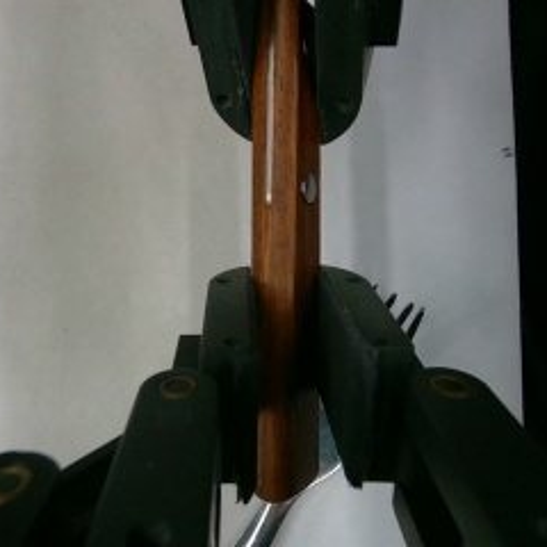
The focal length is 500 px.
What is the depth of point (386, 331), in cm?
7.3
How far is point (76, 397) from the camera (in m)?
0.168
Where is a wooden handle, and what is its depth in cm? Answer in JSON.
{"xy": [286, 245], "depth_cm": 8.6}
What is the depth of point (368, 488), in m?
0.148
